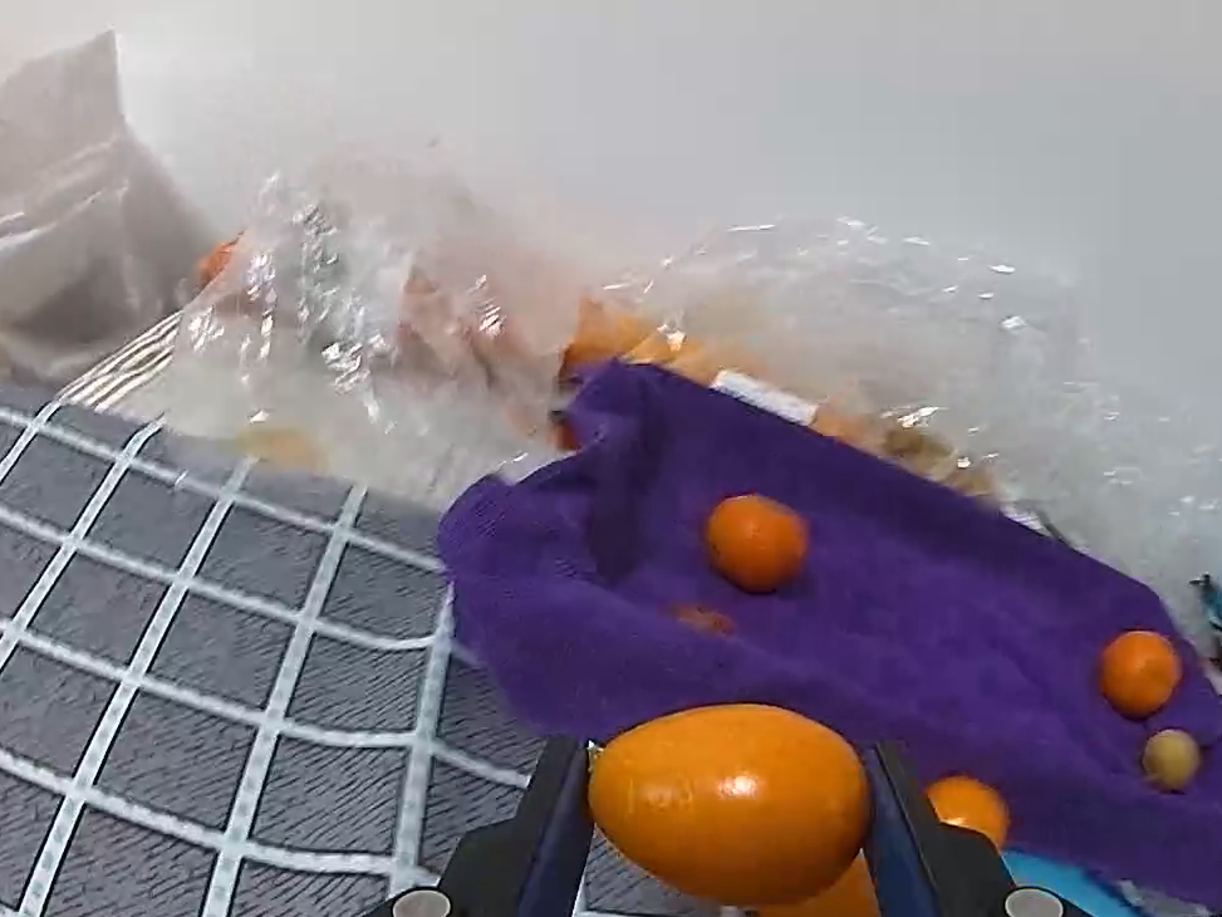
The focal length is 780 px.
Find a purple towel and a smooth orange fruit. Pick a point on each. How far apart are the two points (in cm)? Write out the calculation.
Purple towel: pixel (864, 648), depth ~ 30.5 cm
Smooth orange fruit: pixel (732, 799), depth ~ 10.0 cm
Offset in the image plane ~ 5.5 cm
Depth offset = 30.5 - 10.0 = 20.5 cm
Distance = sqrt(offset in the image plane**2 + depth offset**2) = sqrt(5.5**2 + 20.5**2) = 21.2 cm
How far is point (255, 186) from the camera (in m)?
0.419
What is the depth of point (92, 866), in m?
0.117
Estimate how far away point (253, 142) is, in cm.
40.1
